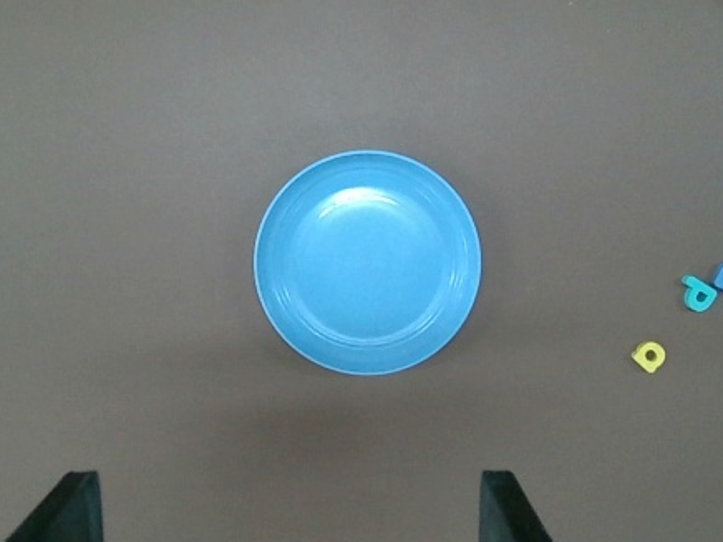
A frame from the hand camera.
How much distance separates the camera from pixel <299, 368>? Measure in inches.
Looks like 23.4 inches.
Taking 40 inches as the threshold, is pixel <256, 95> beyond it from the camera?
No.
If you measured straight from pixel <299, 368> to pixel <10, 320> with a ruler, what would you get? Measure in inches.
~10.7 inches
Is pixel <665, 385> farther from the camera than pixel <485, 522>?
Yes.
